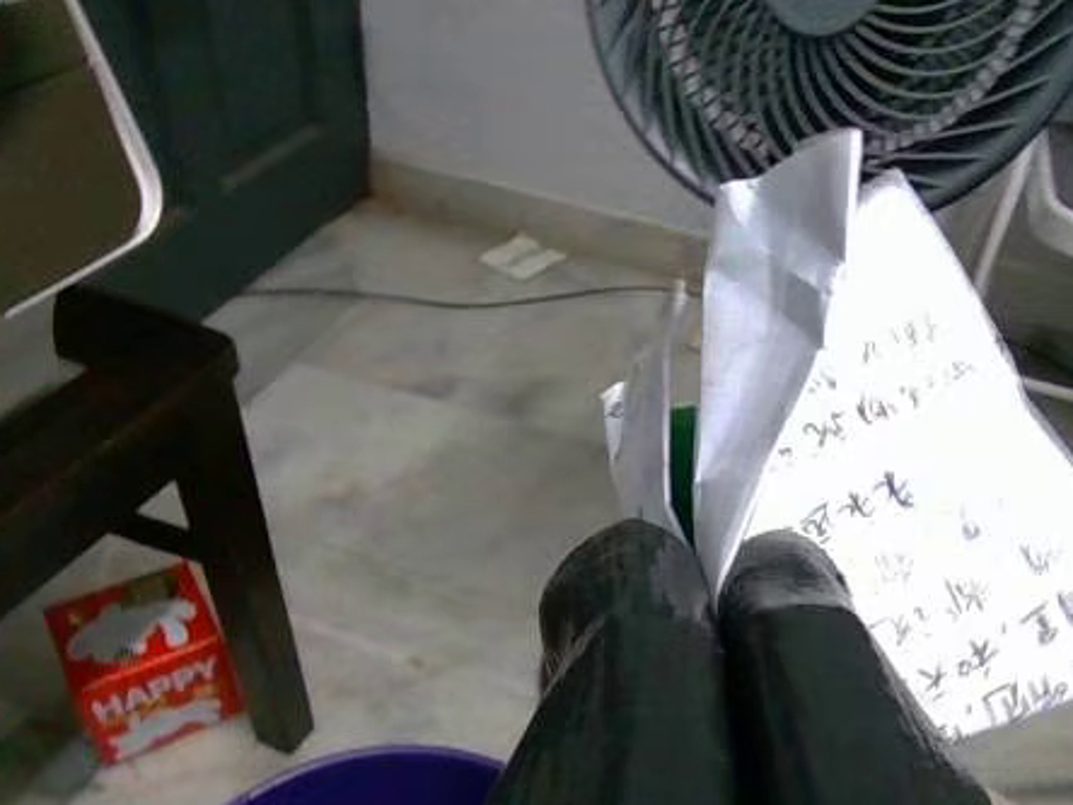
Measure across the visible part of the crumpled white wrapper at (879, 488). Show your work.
Physical size ≈ 6.7 cm
Opposite edges: (712, 235), (1028, 713)
Apparent size = √((1028 - 712)² + (713 - 235)²) = 573 px
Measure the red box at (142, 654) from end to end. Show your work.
Physical size ≈ 14.8 cm
Opposite edges: (119, 583), (171, 741)
Apparent size = √((171 - 119)² + (741 - 583)²) = 166 px
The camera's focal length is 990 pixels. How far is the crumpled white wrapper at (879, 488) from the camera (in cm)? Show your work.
Depth = focal length · physical size / apparent size = 990 · 6.7 / 573 = 11.6 cm
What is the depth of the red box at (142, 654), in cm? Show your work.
Depth = focal length · physical size / apparent size = 990 · 14.8 / 166 = 88.3 cm
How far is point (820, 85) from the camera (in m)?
0.48
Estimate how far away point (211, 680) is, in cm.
86.9
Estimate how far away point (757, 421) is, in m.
0.10
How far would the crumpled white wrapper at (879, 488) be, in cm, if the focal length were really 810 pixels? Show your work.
Depth = focal length · physical size / apparent size = 810 · 6.7 / 573 = 9.5 cm
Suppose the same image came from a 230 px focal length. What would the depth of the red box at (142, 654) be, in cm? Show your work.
Depth = focal length · physical size / apparent size = 230 · 14.8 / 166 = 20.5 cm
